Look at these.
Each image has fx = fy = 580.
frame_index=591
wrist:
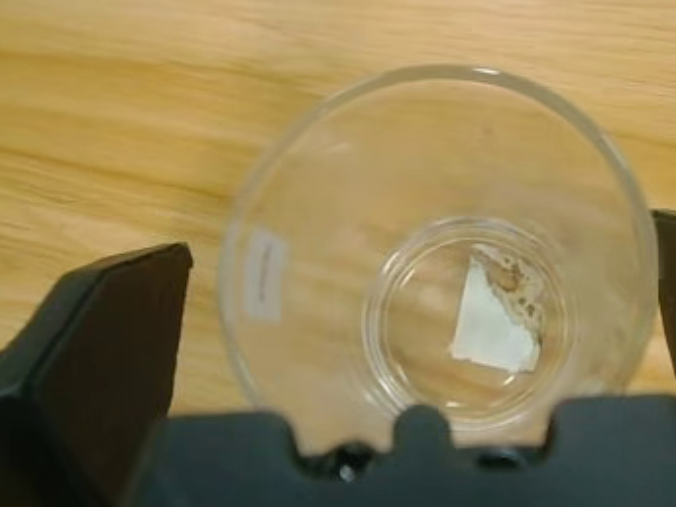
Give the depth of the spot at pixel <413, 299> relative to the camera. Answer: About 0.172 m.
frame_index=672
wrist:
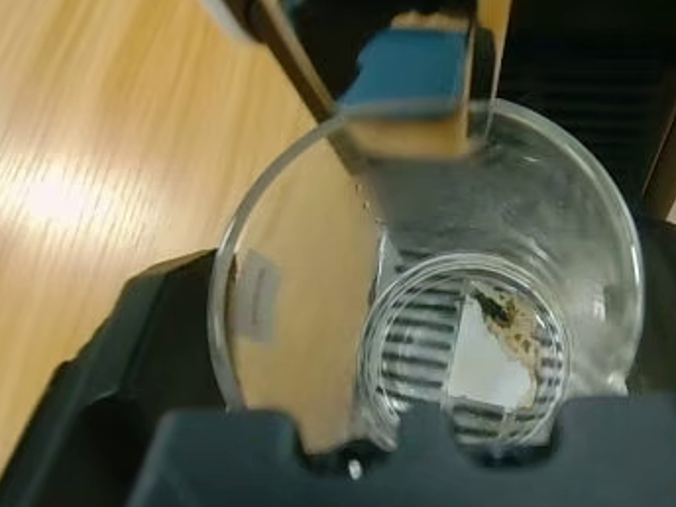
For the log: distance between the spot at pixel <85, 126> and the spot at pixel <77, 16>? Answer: About 0.070 m.
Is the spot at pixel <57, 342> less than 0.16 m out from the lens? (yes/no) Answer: No.
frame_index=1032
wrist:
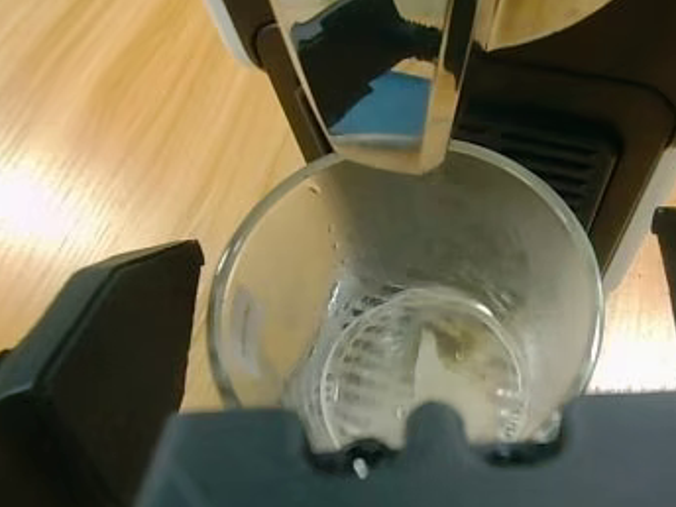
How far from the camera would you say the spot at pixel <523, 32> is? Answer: About 0.085 m.
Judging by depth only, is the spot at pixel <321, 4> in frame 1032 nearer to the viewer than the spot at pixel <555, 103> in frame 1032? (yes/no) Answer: Yes.
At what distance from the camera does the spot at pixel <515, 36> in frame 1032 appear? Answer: About 0.085 m.
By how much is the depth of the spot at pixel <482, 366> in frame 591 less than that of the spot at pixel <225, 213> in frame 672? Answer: 0.087 m.
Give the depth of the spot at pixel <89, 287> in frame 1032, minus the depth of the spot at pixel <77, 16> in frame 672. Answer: -0.225 m.
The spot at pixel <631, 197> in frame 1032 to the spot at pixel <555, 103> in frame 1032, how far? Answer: About 0.033 m.
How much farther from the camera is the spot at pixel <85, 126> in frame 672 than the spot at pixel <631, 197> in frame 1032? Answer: 0.169 m.
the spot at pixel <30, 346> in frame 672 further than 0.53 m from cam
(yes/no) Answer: No.
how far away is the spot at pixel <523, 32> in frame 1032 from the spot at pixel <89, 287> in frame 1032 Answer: About 0.077 m.
